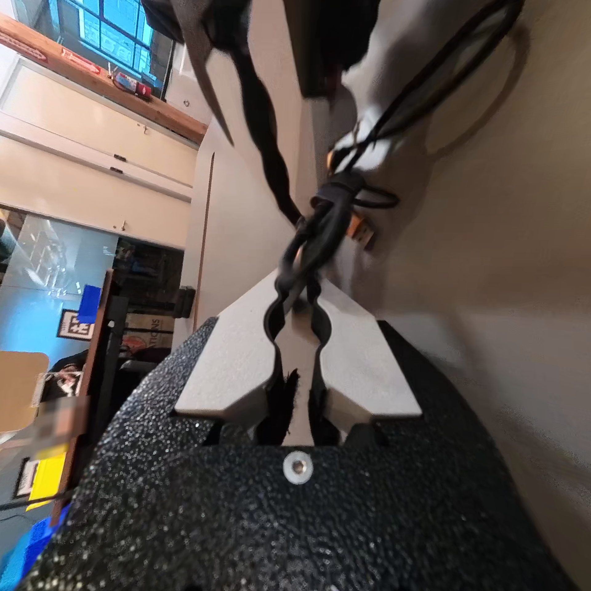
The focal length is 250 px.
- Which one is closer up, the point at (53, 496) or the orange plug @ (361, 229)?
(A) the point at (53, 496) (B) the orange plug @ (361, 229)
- (B)
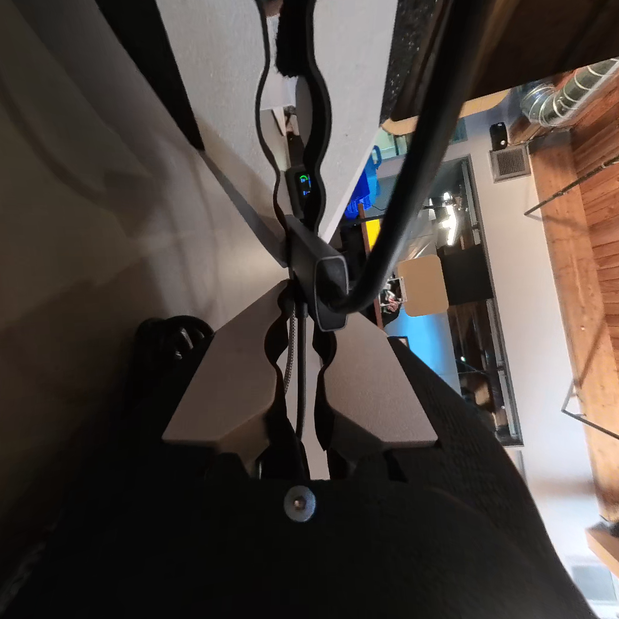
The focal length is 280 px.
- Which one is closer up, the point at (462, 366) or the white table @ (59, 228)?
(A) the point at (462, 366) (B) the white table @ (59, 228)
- (B)
